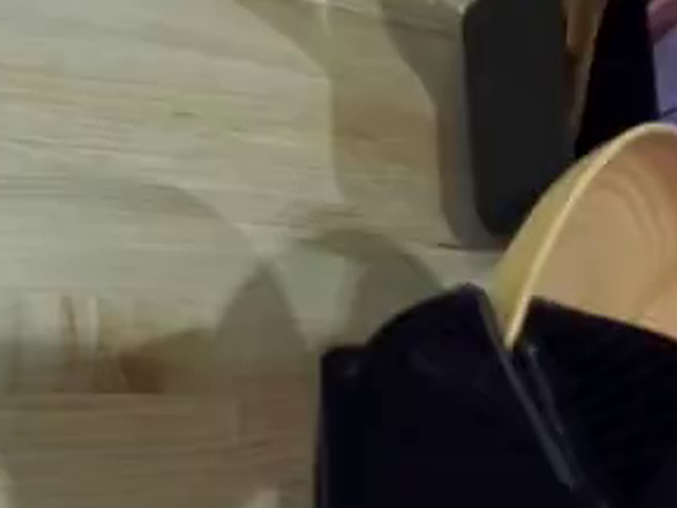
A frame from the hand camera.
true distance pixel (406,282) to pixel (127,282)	16.1 centimeters
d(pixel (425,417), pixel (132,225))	31.0 centimeters
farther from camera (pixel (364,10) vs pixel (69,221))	pixel (364,10)
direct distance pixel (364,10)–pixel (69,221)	22.3 centimeters
